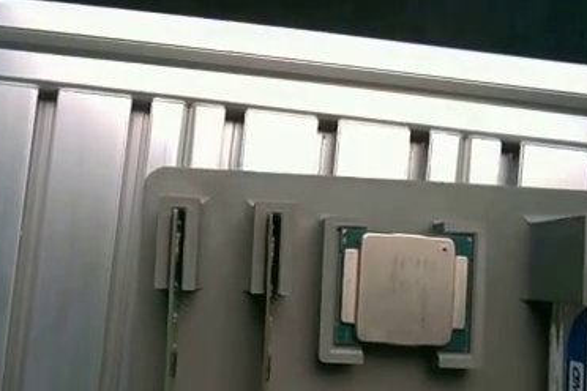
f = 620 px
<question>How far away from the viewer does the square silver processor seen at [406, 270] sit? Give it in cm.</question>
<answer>24</answer>
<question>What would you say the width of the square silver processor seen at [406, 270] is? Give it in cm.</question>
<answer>4</answer>
